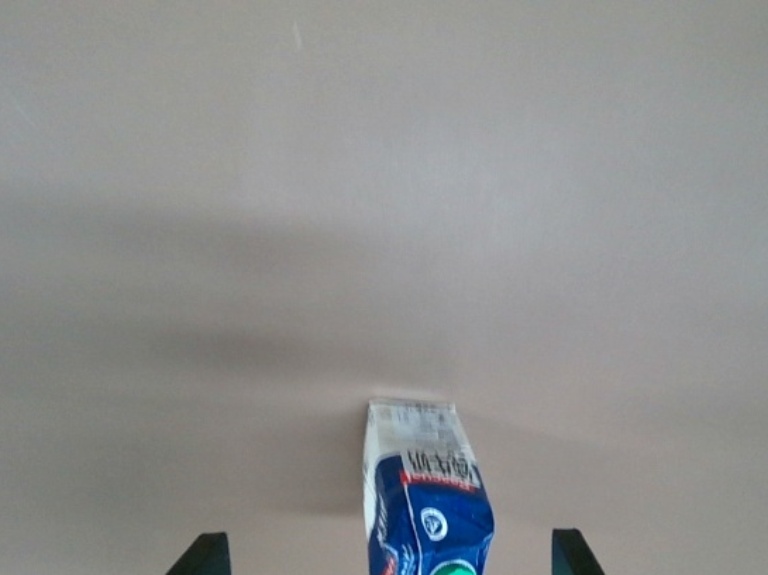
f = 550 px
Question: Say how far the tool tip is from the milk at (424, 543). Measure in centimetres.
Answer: 14.8 centimetres in a straight line.

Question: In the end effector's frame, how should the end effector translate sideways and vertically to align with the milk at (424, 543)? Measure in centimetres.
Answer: It's 1.0 centimetres to the right and 6.8 centimetres down in the gripper's frame.

